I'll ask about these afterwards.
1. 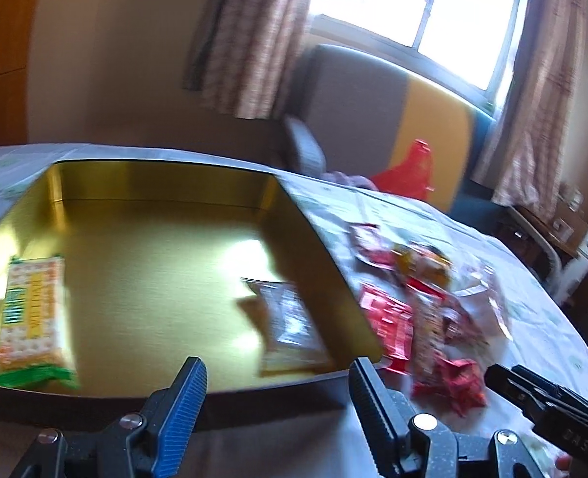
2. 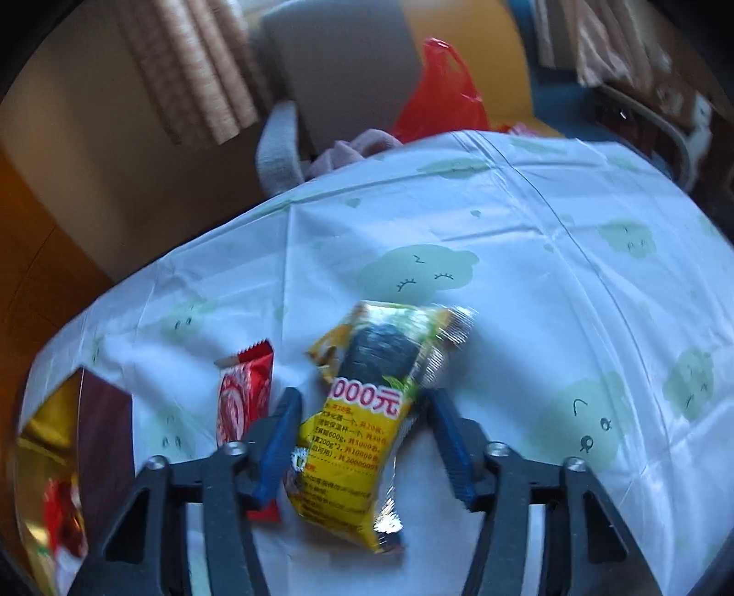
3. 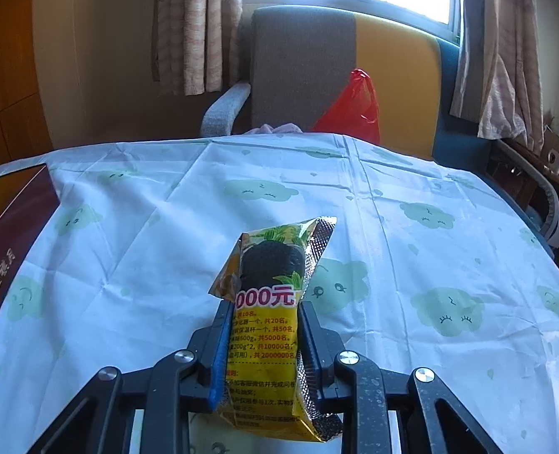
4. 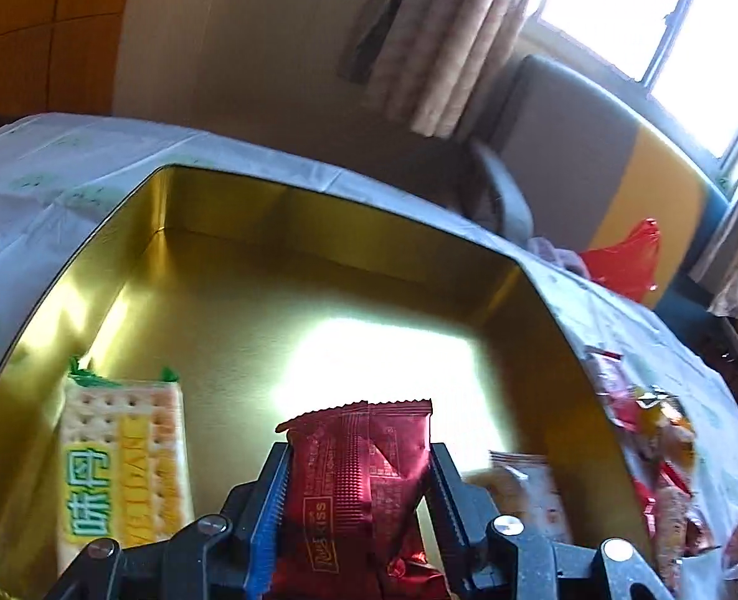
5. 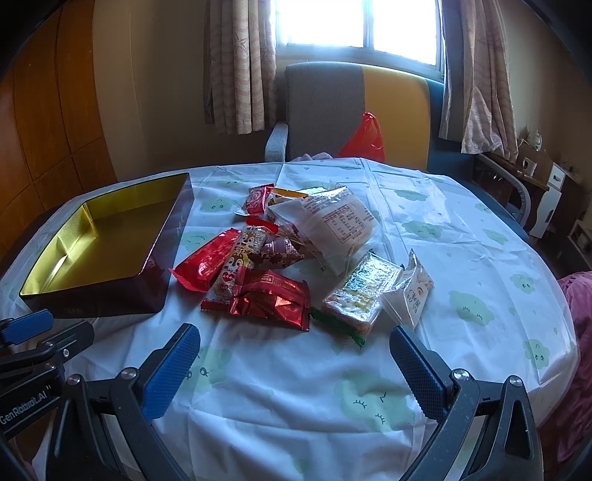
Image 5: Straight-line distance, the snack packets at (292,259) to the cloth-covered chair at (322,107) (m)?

approximately 1.011 meters

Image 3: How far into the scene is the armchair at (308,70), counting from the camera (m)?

approximately 0.800 meters

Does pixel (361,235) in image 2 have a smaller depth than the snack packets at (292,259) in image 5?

yes

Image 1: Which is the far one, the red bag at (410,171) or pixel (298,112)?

pixel (298,112)

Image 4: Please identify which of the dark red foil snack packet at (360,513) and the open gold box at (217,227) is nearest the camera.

the dark red foil snack packet

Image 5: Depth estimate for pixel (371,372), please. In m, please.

approximately 0.160 meters

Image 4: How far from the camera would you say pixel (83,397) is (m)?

approximately 0.109 meters

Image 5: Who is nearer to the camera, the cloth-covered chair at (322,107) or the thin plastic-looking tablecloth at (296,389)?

the thin plastic-looking tablecloth

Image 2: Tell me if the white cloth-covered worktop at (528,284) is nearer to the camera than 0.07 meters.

no

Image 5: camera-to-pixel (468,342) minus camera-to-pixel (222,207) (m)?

approximately -0.194 meters

